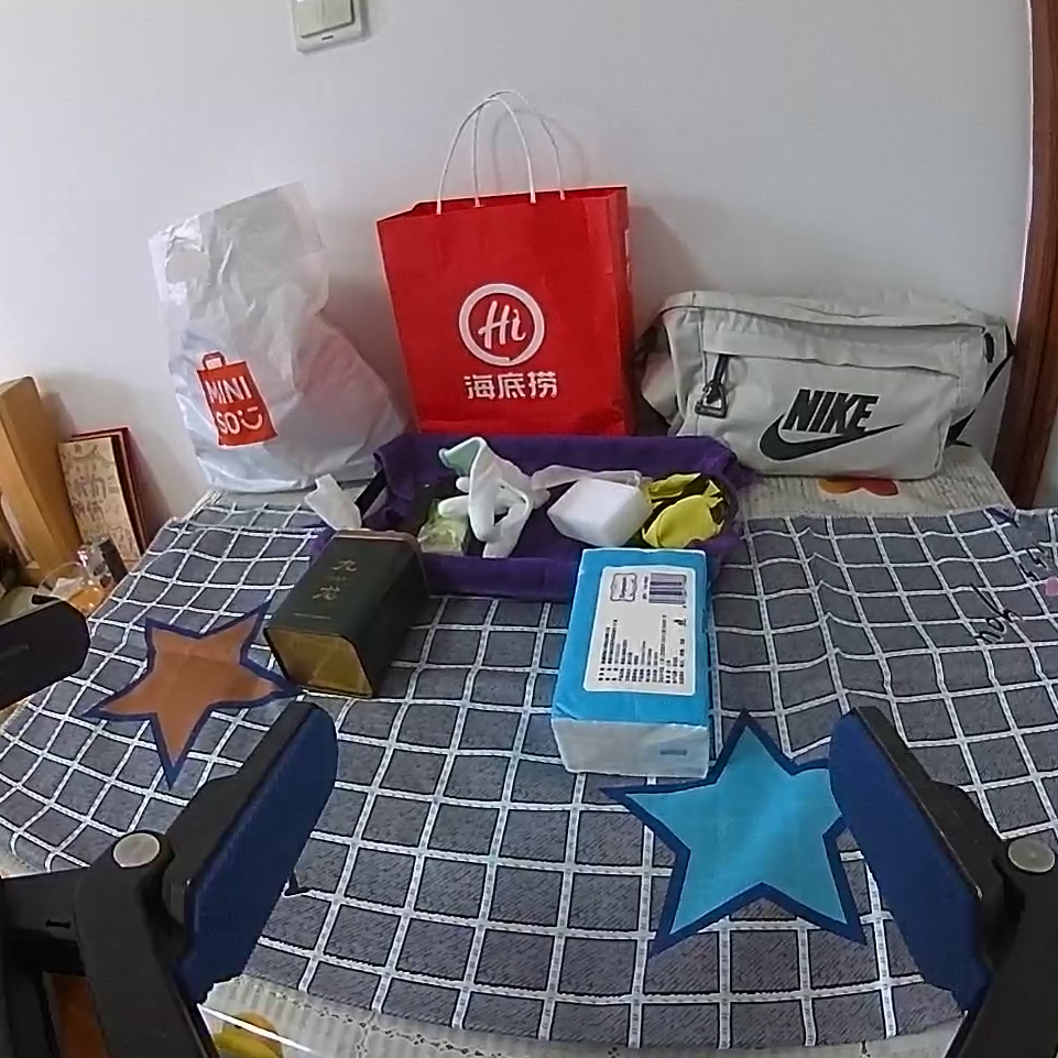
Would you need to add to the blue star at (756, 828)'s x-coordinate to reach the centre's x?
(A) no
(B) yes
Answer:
(A)
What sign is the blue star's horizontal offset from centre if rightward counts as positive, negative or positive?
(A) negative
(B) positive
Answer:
(B)
